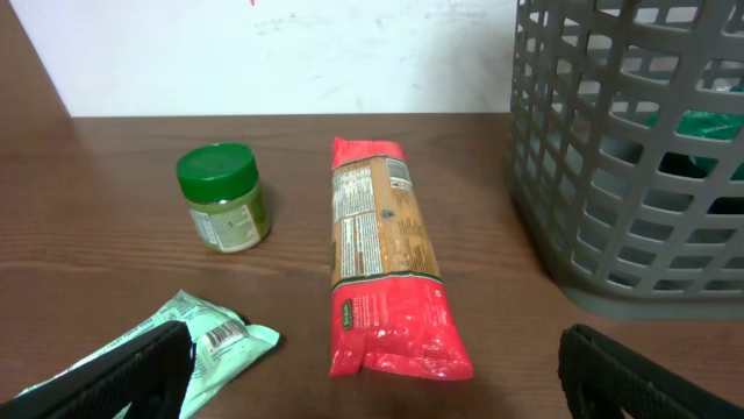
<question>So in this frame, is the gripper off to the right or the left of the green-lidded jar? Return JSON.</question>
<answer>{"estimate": "right"}</answer>
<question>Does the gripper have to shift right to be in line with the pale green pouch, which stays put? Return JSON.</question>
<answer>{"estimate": false}</answer>
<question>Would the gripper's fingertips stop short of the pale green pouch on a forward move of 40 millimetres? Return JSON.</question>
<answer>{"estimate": true}</answer>
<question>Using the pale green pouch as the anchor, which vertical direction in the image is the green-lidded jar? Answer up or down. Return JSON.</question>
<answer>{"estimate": "up"}</answer>
